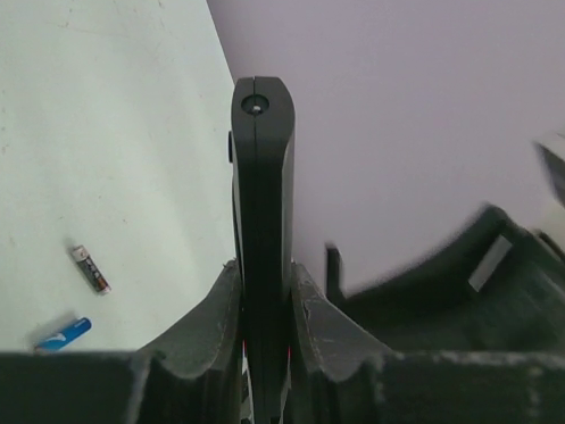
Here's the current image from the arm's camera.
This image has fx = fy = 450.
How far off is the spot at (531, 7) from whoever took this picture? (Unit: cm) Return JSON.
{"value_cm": 64.7}
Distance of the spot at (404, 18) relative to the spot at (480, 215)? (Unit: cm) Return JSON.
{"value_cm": 54.6}
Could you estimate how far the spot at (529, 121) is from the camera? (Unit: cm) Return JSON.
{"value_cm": 67.8}
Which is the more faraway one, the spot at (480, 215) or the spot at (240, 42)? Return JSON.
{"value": "spot at (240, 42)"}
